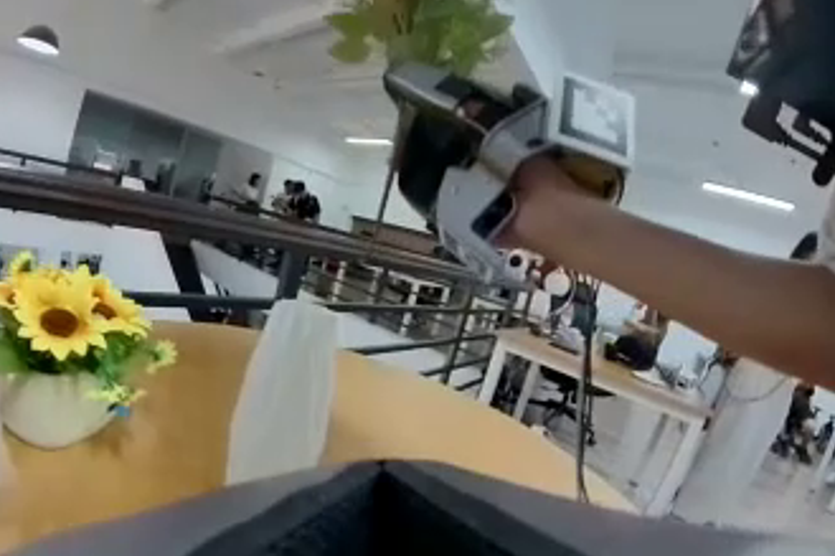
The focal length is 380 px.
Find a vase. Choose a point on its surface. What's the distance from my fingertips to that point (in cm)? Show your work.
Where the fingertips would meet: pixel (403, 455), depth ~ 11.0 cm
Vase: pixel (285, 389), depth ~ 25.0 cm
Ahead = object depth - fingertip depth = 25.0 - 11.0 = 14.0 cm
Right of the fingertips ~ -7.0 cm
Down from the fingertips ~ 2.1 cm
Distance = sqrt(ahead**2 + right**2 + down**2) = sqrt(14.0**2 + (-7.0)**2 + 2.1**2) = 15.8 cm
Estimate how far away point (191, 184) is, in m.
5.80
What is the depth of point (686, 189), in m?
4.55
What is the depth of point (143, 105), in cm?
469.0
